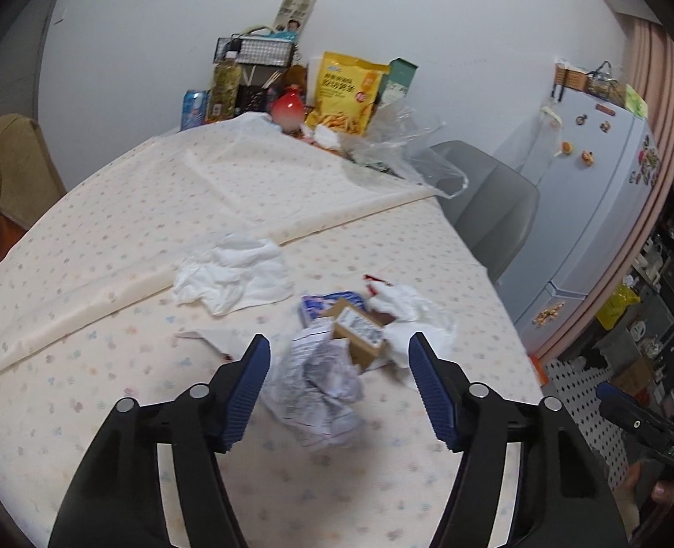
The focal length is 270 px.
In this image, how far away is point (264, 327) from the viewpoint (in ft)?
0.69

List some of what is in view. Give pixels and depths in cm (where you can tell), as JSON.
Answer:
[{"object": "blue wrapper", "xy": [315, 306], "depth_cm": 22.1}, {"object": "crumpled printed paper", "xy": [320, 384], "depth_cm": 14.0}, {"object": "fridge", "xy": [603, 172]}, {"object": "small cardboard box", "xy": [360, 335], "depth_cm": 17.5}, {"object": "clear plastic bag", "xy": [400, 141]}]

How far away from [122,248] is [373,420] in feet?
0.93

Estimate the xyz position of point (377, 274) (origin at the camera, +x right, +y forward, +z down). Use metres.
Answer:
(0.047, 0.308, 0.001)

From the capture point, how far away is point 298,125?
0.68m

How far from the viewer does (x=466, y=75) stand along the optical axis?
784 millimetres

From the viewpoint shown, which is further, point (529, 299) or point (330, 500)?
point (529, 299)

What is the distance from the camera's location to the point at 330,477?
136 mm

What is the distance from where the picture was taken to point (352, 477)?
0.14 m

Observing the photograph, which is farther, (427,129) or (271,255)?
(427,129)

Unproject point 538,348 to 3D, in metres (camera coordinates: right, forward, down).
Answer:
(1.141, 1.181, 0.429)

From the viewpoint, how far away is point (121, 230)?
0.23 meters

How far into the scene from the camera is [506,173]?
687 millimetres

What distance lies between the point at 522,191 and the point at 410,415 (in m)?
0.74

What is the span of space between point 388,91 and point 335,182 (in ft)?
1.94

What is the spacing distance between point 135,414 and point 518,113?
1430mm

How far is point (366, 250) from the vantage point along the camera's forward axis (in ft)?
1.12
